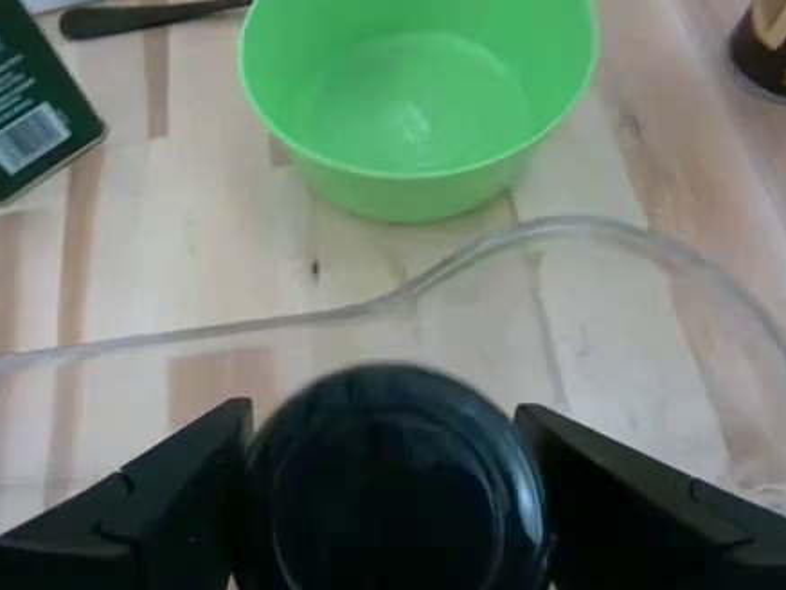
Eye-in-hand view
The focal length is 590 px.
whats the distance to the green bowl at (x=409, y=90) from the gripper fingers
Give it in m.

0.179

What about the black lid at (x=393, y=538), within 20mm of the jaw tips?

nope

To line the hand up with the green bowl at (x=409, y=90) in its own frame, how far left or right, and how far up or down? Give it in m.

0.021 right, 0.062 up

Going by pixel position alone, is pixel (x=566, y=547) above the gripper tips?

nope

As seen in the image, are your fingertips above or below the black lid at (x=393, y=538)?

above

